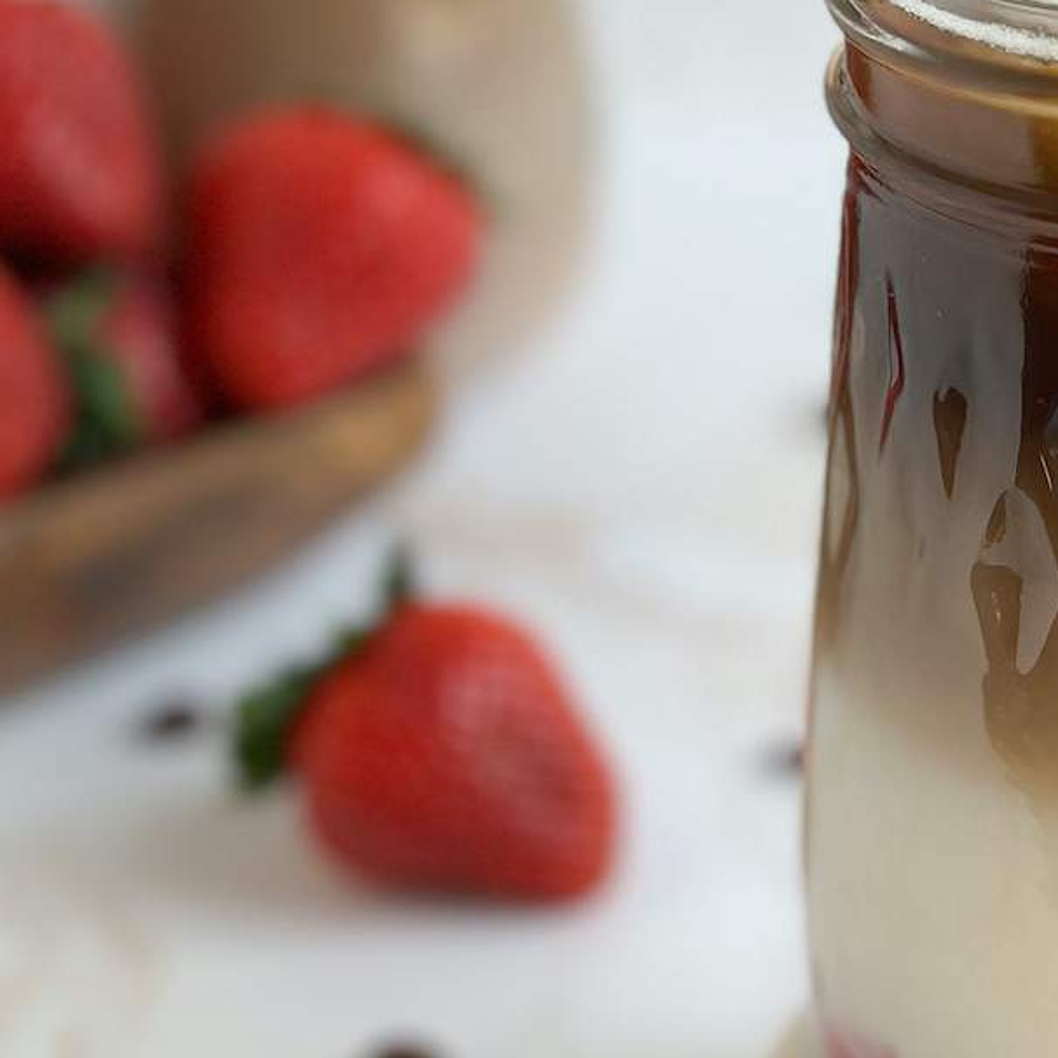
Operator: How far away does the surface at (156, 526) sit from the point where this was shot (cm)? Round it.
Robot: 63
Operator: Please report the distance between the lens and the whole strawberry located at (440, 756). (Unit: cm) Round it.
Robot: 57
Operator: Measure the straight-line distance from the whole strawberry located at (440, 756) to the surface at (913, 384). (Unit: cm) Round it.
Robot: 17
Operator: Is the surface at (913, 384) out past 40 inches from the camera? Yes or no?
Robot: No.
